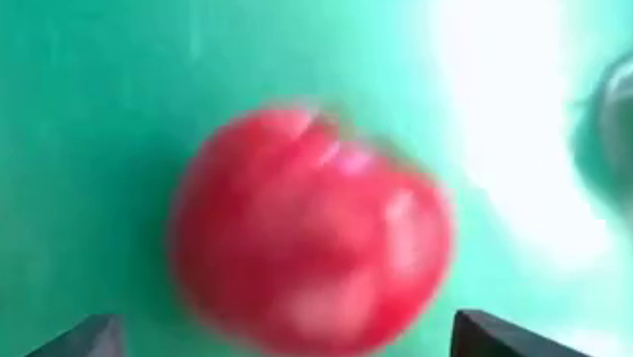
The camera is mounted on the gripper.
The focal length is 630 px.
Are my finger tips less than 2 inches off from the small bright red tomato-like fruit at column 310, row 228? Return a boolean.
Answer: True
